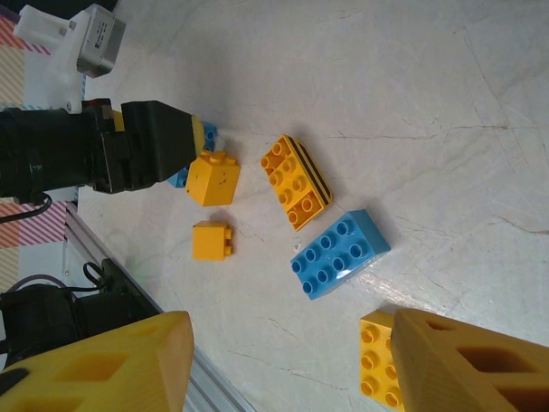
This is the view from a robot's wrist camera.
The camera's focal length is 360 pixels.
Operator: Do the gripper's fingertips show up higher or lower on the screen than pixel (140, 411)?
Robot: Higher
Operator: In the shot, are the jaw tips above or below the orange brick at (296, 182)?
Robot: Below
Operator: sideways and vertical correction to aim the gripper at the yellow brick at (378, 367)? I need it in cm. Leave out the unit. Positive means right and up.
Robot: (+5.3, -11.1)
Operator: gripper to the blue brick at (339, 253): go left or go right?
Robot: right
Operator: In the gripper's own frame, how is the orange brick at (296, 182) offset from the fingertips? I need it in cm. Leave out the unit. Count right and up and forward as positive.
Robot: (+0.5, -2.8, +15.7)
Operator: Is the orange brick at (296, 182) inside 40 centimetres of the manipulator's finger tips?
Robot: Yes
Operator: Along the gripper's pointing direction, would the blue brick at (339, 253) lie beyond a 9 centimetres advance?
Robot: Yes
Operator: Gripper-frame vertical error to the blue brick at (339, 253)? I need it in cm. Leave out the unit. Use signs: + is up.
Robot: -6.0
